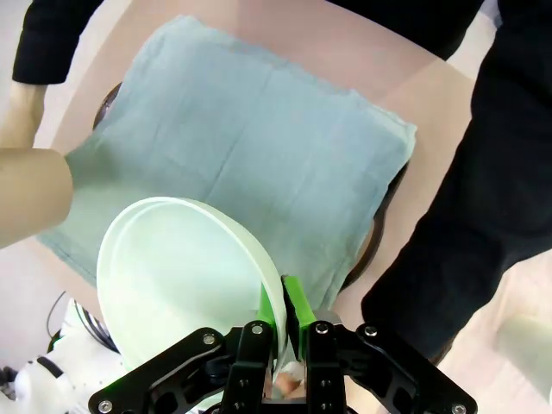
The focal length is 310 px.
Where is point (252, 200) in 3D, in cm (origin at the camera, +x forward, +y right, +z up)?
(38.9, -3.5, 1.7)

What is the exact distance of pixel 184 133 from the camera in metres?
0.401

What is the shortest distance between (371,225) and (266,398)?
31.2 cm

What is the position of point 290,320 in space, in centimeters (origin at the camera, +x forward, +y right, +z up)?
(12.7, 0.4, -4.5)

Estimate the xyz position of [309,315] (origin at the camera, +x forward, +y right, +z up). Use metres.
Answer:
(0.118, 0.011, -0.040)

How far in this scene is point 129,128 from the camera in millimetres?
406

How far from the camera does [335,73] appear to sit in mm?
383

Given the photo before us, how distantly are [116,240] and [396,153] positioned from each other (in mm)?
309

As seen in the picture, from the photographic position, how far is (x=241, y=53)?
390 mm

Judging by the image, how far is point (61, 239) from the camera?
1.397 ft

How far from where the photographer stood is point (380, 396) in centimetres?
9.5

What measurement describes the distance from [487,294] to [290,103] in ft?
0.999

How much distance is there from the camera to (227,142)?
39.3 cm

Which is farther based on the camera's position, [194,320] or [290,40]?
[290,40]

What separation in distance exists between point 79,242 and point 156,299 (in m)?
0.334

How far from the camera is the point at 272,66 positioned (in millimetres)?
382

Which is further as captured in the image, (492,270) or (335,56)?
(335,56)

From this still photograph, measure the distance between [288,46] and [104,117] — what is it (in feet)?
0.933

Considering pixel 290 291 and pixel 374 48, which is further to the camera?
pixel 374 48

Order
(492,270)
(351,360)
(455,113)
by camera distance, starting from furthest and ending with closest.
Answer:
(455,113), (492,270), (351,360)

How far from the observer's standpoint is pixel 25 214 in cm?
15.6

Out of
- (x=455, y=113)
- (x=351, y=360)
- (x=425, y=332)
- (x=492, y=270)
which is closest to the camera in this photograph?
(x=351, y=360)

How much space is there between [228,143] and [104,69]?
0.267 m
